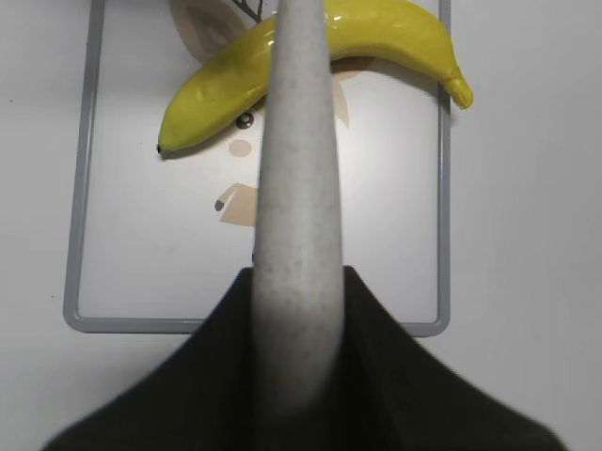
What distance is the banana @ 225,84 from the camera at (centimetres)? 25.4
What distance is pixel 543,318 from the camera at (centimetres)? 28.9
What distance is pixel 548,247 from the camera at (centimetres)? 29.3
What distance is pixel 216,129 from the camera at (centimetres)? 26.5
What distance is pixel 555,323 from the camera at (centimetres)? 28.9
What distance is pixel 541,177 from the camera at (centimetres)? 29.7
